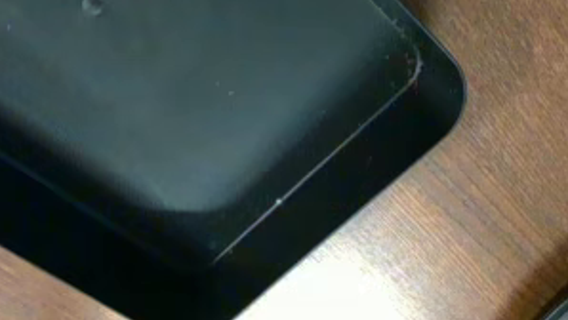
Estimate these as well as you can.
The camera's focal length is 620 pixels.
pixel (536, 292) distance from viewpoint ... 13.9 in
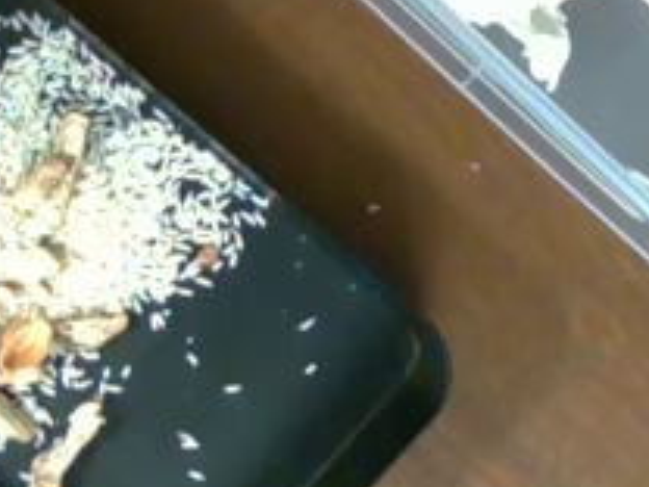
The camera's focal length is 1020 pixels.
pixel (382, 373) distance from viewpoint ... 14.8 in
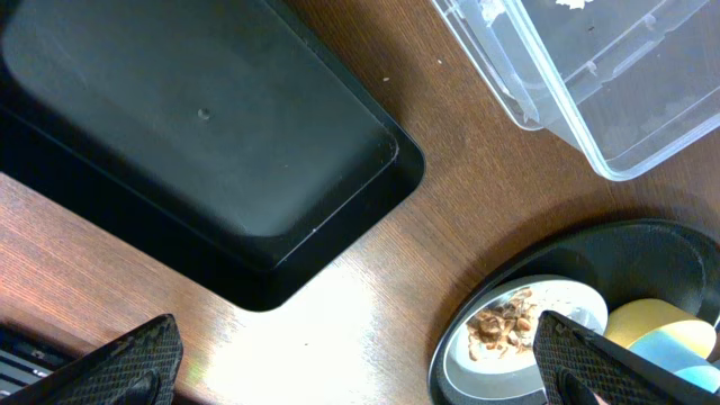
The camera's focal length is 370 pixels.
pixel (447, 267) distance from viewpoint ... 14.1 in
